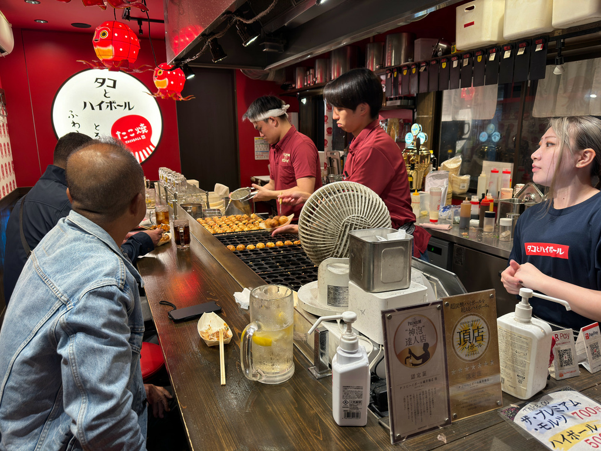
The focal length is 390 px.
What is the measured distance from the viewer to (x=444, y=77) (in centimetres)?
353

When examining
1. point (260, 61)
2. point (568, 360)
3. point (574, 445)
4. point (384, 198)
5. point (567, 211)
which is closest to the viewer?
point (574, 445)

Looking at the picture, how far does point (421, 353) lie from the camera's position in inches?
31.9

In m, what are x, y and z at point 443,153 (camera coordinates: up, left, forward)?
(0.77, -1.54, 4.24)

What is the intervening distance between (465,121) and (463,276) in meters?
1.76

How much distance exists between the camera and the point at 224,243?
242cm

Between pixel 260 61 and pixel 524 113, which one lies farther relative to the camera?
pixel 260 61

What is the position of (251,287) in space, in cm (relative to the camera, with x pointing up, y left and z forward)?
(-25, 20, 162)

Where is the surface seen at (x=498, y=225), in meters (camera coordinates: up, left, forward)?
(0.00, -1.59, 3.17)

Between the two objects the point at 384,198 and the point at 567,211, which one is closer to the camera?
the point at 567,211

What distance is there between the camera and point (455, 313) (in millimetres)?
851

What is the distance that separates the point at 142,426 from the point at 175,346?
227mm

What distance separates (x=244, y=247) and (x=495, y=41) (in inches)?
94.9

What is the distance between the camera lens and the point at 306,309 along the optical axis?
129 cm

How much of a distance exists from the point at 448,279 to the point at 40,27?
22.2 ft

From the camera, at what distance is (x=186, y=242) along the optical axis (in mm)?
2350

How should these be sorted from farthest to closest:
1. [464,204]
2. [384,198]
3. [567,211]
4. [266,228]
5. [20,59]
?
[20,59] → [464,204] → [266,228] → [384,198] → [567,211]

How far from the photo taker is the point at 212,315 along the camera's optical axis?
1.30m

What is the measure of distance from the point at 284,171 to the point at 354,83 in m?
1.46

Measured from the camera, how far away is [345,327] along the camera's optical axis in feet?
2.76

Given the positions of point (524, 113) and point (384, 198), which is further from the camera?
point (524, 113)

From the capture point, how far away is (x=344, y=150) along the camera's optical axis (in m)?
5.63

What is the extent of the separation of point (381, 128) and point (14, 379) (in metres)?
1.96
